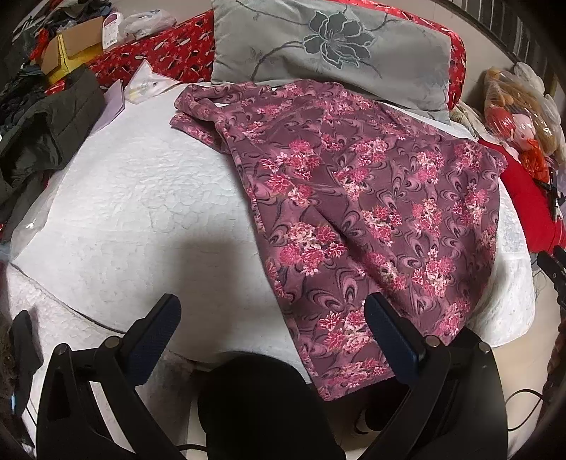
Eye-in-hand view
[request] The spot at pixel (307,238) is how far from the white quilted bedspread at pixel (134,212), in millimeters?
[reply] About 215 millimeters
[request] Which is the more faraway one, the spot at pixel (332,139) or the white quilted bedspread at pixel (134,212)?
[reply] The spot at pixel (332,139)
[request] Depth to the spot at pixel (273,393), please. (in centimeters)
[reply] About 16.0 centimeters
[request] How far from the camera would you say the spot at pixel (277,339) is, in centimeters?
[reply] About 20.5 centimeters
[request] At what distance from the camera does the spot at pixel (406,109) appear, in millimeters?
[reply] About 419 millimeters
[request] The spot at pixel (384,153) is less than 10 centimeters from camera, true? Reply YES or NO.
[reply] NO
